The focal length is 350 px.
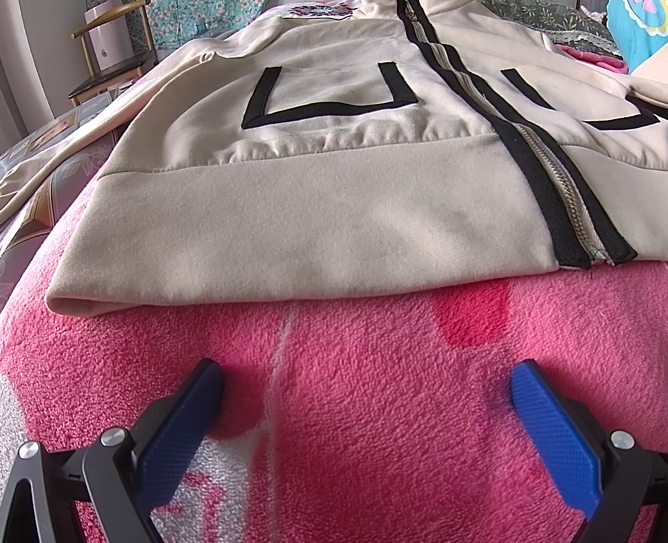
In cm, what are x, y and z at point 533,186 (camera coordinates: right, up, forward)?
(8.2, 3.5, 12.6)

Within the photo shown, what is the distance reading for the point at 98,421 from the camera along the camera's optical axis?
0.10 meters

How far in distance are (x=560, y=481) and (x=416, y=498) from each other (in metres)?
0.04

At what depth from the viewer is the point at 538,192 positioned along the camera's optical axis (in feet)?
0.41

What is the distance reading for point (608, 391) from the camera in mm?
86

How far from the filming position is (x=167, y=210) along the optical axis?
135 mm

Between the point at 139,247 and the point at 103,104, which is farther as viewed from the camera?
the point at 103,104

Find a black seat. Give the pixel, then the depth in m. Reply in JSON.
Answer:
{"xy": [108, 74], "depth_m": 1.162}

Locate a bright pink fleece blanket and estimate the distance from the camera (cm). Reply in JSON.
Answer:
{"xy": [390, 398], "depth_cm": 10.3}

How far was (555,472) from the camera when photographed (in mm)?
67

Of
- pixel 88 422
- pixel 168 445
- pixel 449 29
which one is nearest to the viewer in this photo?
pixel 168 445

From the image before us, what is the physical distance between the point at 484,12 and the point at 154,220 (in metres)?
0.52

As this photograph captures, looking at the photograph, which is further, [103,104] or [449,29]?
[103,104]

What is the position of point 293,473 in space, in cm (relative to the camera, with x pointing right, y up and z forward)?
(-1.3, -5.9, 9.0)

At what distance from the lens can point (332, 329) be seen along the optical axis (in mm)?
117

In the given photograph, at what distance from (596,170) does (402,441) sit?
0.522 ft

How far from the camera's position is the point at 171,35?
2.89 metres

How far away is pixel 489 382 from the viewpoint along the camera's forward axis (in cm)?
10.2

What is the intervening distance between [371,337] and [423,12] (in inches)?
15.83
